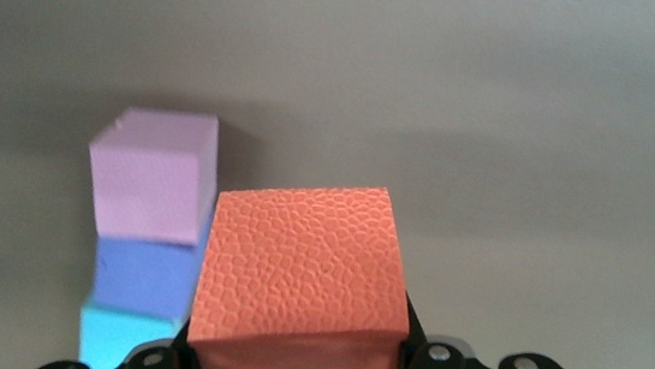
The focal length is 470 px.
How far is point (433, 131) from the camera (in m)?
0.33
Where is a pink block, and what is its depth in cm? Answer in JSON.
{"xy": [155, 159], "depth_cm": 25.4}
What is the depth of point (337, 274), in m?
0.13
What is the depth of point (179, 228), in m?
0.27
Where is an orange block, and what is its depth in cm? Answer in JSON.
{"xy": [299, 327], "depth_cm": 11.5}
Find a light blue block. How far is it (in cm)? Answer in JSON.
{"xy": [109, 333], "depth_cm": 30.4}
